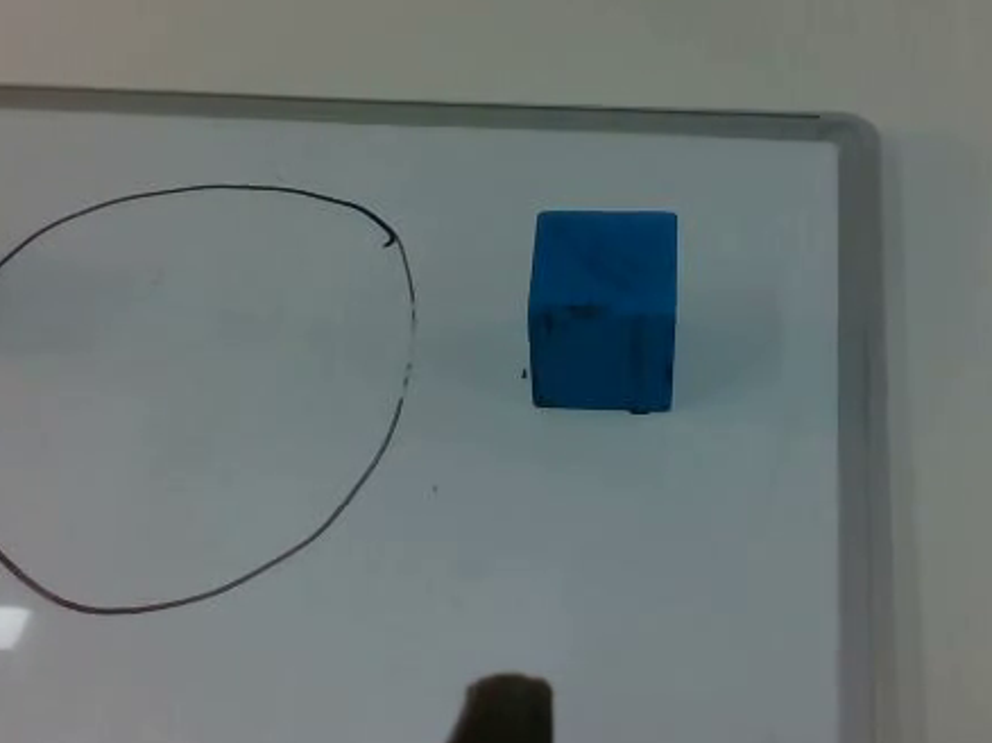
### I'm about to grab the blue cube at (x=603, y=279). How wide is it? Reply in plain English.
5 centimeters or so.

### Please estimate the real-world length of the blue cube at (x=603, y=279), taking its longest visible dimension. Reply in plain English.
Estimated 7 centimeters.

